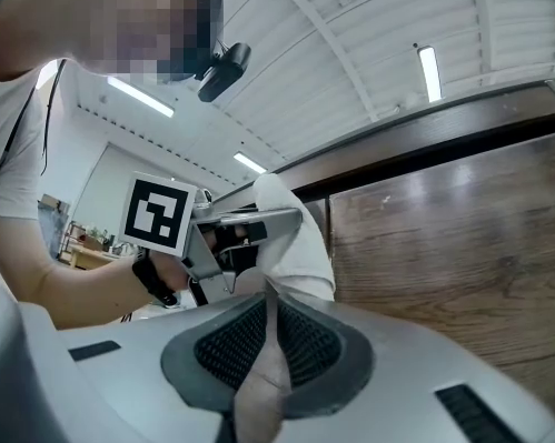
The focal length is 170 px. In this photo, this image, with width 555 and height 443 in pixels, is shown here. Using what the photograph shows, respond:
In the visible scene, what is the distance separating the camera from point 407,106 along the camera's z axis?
1600 millimetres

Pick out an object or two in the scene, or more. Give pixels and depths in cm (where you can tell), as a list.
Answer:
- wood panel (468, 258)
- cloth (296, 251): 20.0 cm

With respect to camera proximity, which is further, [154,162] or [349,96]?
[154,162]

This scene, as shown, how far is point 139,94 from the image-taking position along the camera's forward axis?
5.204 feet

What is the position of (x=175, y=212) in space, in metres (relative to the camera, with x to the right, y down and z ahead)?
(-0.090, -0.007, 0.134)

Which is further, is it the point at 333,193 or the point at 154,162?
the point at 154,162

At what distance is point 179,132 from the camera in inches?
110.61

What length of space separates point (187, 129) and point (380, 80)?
3388 millimetres

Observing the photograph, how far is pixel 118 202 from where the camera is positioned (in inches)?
108.90

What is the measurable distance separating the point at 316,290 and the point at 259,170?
3.315m

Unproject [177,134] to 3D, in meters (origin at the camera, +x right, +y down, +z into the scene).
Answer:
(-2.076, -1.766, 2.871)

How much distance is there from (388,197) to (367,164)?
0.050 m

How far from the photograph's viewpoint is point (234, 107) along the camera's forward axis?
228.1cm

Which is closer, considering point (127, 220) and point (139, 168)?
point (127, 220)

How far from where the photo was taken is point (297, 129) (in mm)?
2673

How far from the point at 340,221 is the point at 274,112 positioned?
2.790 meters

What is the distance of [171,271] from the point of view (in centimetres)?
15.5

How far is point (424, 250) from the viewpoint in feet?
0.421
